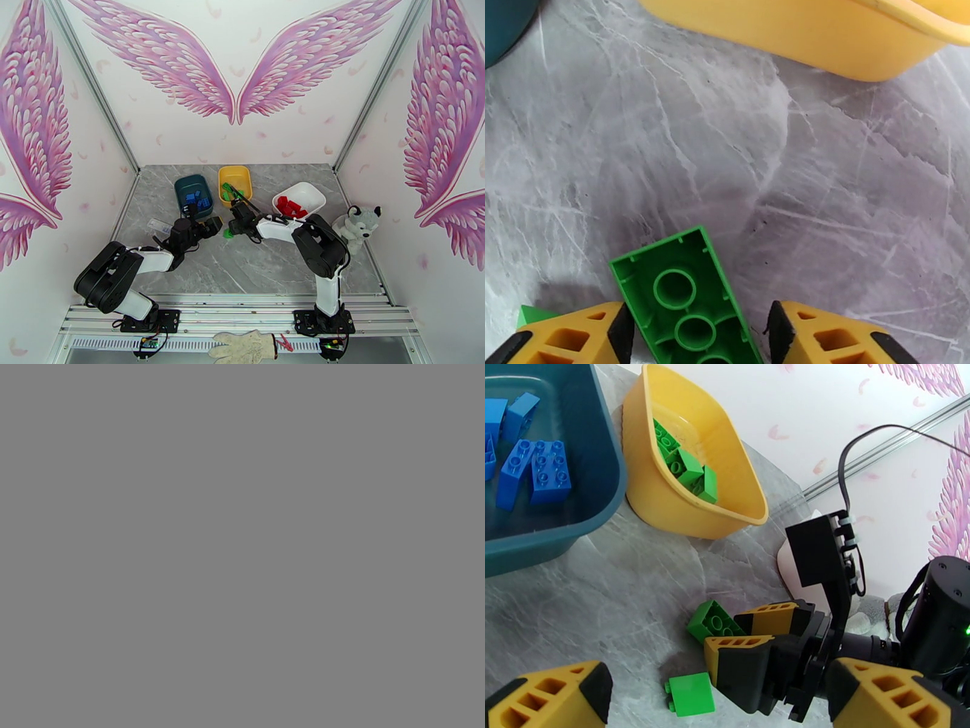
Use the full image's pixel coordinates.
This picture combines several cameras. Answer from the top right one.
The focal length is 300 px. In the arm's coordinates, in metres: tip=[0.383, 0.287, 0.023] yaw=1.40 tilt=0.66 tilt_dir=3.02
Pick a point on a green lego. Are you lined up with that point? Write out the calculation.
Green lego: pixel (691, 304)
Where the gripper would land if lowered straight down: (705, 315)
Error right in the picture: about -0.004 m
Error up in the picture: about 0.005 m
Picture right, in the arm's axes = (cos(yaw), sin(yaw)) = (cos(1.40), sin(1.40)) = (0.170, 0.985)
Picture up, in the arm's axes = (-sin(yaw), cos(yaw)) = (-0.985, 0.170)
Move = error right * picture right + error up * picture up = -0.004 * (0.170, 0.985) + 0.005 * (-0.985, 0.170) = (-0.006, -0.003) m
New position = tip + move = (0.383, 0.287) + (-0.006, -0.003) = (0.377, 0.284) m
Distance to move = sqrt((-0.006)^2 + (-0.003)^2) = 0.007 m
Lined up (within 0.02 m)? 0.007 < 0.02, so yes
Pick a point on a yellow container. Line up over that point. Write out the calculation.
Yellow container: pixel (804, 27)
Where the gripper would land if lowered straight down: (705, 315)
Error right in the picture: about 0.033 m
Error up in the picture: about 0.090 m
Picture right, in the arm's axes = (cos(yaw), sin(yaw)) = (cos(1.40), sin(1.40)) = (0.170, 0.985)
Picture up, in the arm's axes = (-sin(yaw), cos(yaw)) = (-0.985, 0.170)
Move = error right * picture right + error up * picture up = 0.033 * (0.170, 0.985) + 0.090 * (-0.985, 0.170) = (-0.083, 0.048) m
New position = tip + move = (0.383, 0.287) + (-0.083, 0.048) = (0.300, 0.335) m
Distance to move = sqrt((-0.083)^2 + 0.048^2) = 0.096 m
Already lined up (within 0.02 m)? 0.096 >= 0.02, so no
